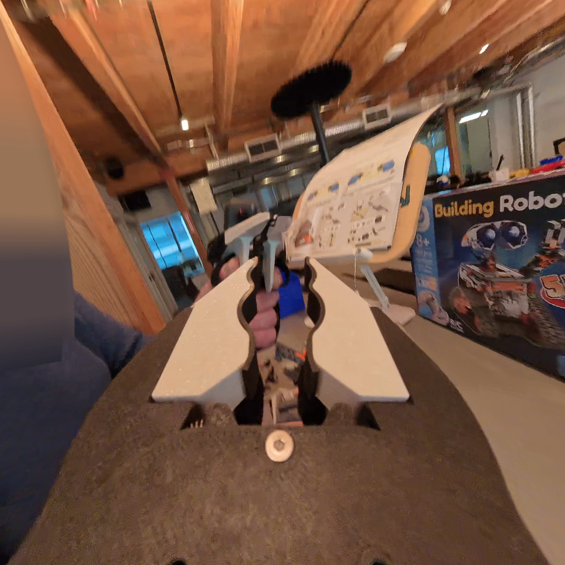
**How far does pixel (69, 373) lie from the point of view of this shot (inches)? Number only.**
10.5

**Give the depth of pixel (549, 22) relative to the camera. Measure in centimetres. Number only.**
410.4

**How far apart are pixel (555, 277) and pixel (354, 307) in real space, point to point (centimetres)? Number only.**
29.9

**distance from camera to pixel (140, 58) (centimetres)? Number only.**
259.4

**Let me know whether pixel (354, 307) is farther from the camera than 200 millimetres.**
No

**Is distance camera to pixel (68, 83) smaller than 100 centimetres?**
No

